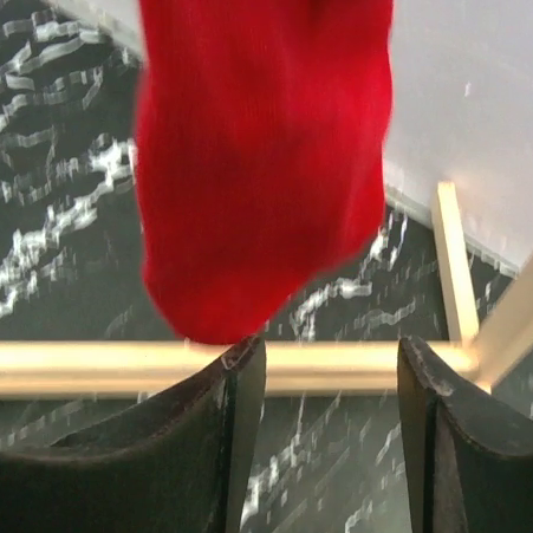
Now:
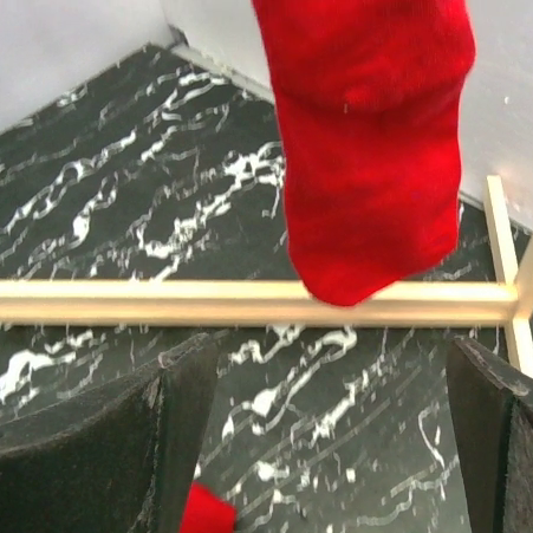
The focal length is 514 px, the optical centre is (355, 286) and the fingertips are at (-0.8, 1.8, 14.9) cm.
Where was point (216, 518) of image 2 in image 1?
out of view
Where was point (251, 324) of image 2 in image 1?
[115, 393]
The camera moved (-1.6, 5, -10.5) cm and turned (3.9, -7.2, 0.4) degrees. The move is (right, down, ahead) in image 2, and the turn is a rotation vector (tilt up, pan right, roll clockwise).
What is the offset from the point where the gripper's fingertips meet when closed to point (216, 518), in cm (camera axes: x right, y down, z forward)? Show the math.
In image 1: out of view, so can't triangulate
Depth by eye ~ 31.3 cm
Right of the camera = (x - centre x) * depth / focal length = (216 - 355) * 31.3 / 514 = -8.5 cm
Down from the camera = (y - centre y) * depth / focal length = (518 - 286) * 31.3 / 514 = 14.1 cm
Offset = (right, down, depth) - fingertips = (-8.5, 14.1, 31.3) - (-0.8, 1.8, 14.9) = (-7.7, 12.3, 16.4) cm
If I closed now, would that point be between the fingertips? no
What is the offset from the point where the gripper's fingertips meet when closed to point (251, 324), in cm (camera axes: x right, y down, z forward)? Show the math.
In image 1: (115, 393)
Lens distortion: small
Without the rotation = (115, 393) rotated by (-3.9, 7.2, -0.4) degrees = (187, 425)
Disparity in y = 425 - 324 = 101 px
Pixels from centre = 425 - 286 = 139 px
Depth = (focal length * move down - pixels from centre * move ahead) / disparity = (514 * 5 - 139 * (-10.5)) / 101 = (2570 - (-1459.5)) / 101 = 4029.5 / 101 = 39.9 cm
Right of the camera = (x - centre x) * depth / focal length = (251 - 355) * 39.9 / 514 = -8.1 cm
Down from the camera = (y - centre y) * depth / focal length = (324 - 286) * 39.9 / 514 = 2.9 cm
Offset = (right, down, depth) - fingertips = (-8.1, 2.9, 39.9) - (-0.8, 1.8, 14.9) = (-7.3, 1.1, 25.0) cm
If I closed now, would that point be between the fingertips? no
